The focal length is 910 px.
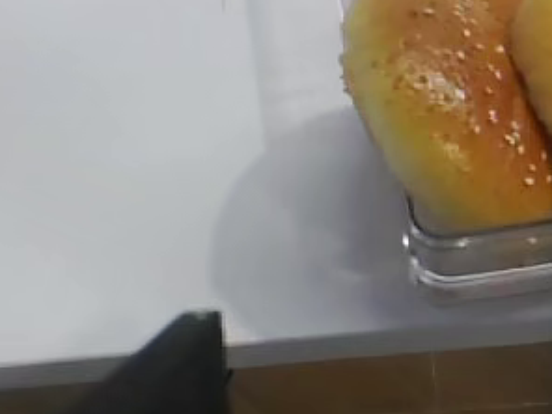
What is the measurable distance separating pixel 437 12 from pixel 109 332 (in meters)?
0.140

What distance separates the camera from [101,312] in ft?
0.971

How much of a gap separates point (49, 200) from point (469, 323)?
5.79 inches

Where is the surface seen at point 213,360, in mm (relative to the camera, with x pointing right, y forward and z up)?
(-7, 113, -19)

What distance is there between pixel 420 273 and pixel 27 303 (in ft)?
0.427

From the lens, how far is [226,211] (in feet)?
1.024

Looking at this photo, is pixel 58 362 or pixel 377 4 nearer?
pixel 377 4

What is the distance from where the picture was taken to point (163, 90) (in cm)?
34.4

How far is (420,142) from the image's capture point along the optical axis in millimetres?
239

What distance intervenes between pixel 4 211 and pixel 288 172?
9.5 cm

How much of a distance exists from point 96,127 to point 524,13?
15.8 centimetres

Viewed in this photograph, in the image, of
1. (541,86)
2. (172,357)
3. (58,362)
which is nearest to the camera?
(172,357)

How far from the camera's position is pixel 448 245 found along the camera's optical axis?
0.787ft

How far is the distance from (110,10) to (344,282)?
0.501 ft

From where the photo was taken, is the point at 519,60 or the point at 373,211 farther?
the point at 373,211

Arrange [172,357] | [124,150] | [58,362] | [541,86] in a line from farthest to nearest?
[124,150] → [58,362] → [541,86] → [172,357]

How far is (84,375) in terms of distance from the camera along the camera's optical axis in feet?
0.960

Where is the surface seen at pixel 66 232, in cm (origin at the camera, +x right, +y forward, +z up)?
(-6.9, 31.4, -0.8)

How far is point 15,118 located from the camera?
0.342 m

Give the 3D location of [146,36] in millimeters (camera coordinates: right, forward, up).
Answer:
(-49, 360, 66)

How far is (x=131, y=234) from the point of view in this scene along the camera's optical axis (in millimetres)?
311

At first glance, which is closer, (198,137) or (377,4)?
(377,4)

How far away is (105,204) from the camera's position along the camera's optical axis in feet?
1.045
